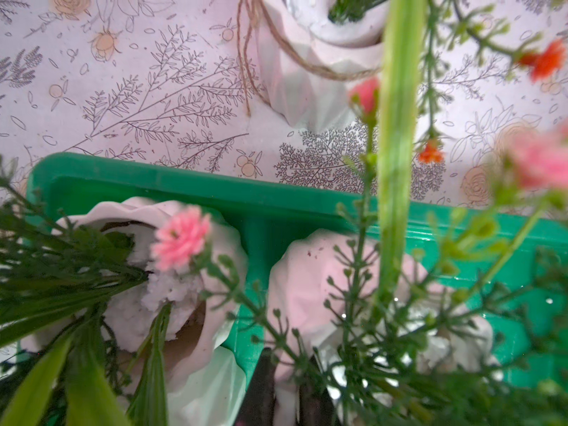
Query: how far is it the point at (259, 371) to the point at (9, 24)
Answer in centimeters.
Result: That's roughly 27.2cm.
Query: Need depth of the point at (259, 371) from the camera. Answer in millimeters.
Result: Somewhere near 78mm.
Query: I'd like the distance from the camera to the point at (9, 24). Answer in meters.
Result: Around 0.176m.
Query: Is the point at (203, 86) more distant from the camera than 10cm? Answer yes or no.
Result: Yes
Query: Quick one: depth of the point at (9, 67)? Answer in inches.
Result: It's 6.9in away.
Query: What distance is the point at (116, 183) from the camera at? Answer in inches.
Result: Its depth is about 4.8in.
